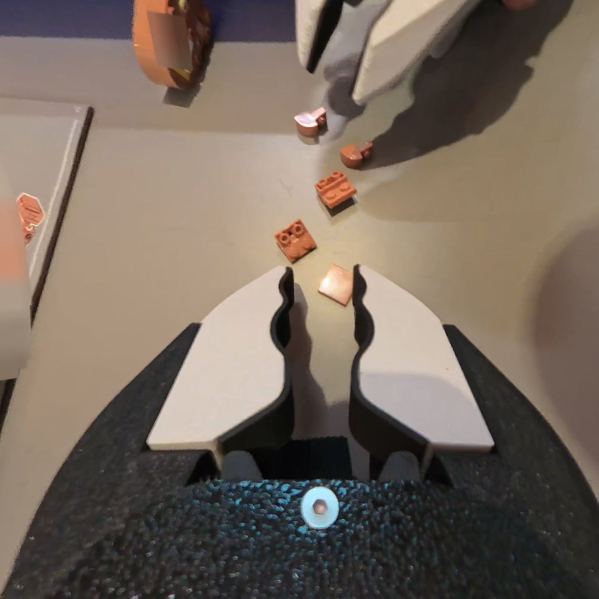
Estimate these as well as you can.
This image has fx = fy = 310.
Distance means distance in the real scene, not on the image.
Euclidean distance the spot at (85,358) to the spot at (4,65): 19.2 cm
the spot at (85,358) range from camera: 16.8 cm
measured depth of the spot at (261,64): 18.2 cm
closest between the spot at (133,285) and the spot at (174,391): The spot at (174,391)
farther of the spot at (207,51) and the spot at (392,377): The spot at (207,51)
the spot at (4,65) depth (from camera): 20.5 cm
